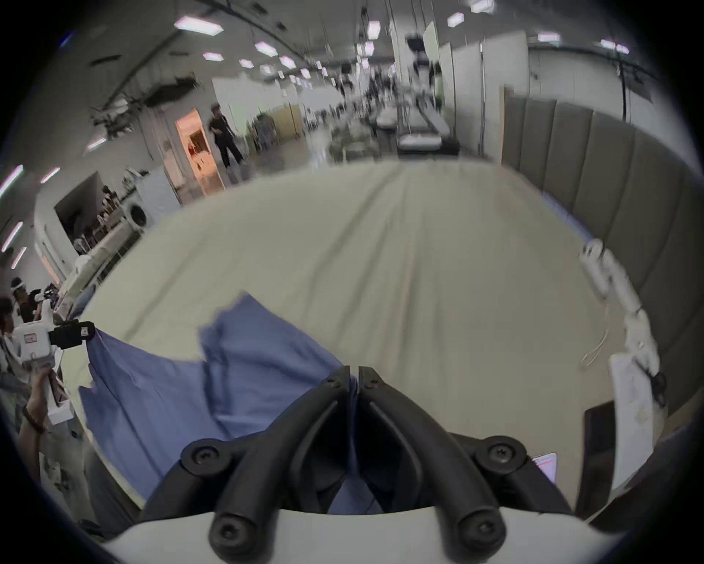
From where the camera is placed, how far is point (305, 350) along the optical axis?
20.0cm

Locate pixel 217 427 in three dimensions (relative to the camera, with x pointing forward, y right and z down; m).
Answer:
(0.148, -0.135, 0.146)

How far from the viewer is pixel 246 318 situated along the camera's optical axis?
0.885 feet

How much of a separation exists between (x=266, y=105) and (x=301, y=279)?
8025mm

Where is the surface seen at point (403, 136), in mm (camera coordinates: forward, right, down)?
(1936, 581, -1639)

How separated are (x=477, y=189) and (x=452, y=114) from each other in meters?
3.954

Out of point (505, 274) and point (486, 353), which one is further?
point (505, 274)

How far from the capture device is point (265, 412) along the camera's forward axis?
6.39 inches

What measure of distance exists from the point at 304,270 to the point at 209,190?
4863 mm

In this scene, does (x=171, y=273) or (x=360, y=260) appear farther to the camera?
(x=171, y=273)

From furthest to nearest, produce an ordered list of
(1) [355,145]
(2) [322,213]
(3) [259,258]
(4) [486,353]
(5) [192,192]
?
(5) [192,192] > (1) [355,145] > (2) [322,213] > (3) [259,258] > (4) [486,353]

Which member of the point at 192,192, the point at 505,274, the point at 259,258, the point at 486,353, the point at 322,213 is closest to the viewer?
the point at 486,353

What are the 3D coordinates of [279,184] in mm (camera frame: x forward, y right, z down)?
(718, -279, -376)

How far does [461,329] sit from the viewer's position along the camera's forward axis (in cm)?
22.5

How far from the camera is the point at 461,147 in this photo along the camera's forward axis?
272.5 cm

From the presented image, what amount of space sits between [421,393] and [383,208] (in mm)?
378

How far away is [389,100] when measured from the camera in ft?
10.350

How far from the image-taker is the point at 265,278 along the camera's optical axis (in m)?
0.332

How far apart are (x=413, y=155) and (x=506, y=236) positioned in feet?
6.731

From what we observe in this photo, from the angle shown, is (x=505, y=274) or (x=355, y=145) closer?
(x=505, y=274)

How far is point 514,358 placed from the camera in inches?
7.25

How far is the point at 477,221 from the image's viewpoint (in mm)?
371

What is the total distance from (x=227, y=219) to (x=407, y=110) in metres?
4.023
